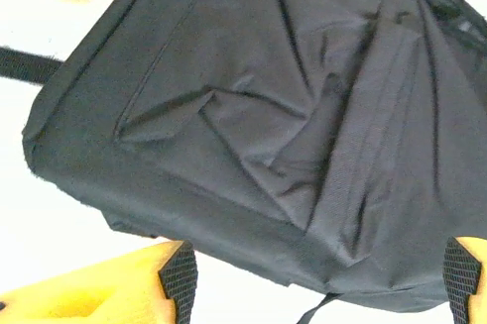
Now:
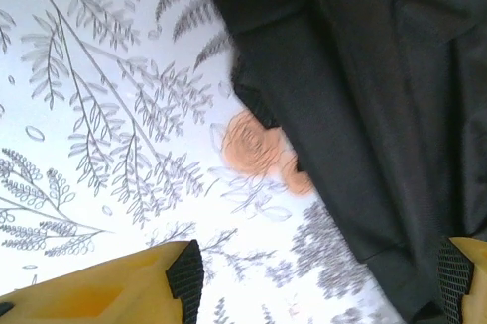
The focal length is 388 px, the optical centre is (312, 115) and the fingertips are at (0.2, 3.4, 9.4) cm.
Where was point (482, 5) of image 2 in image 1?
[216, 75]
